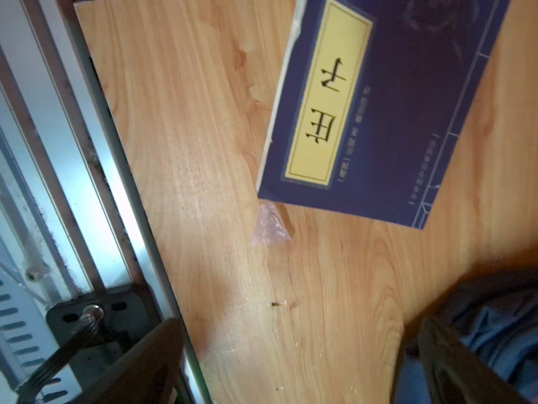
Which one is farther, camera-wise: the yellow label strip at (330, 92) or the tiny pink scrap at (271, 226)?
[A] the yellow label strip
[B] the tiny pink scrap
B
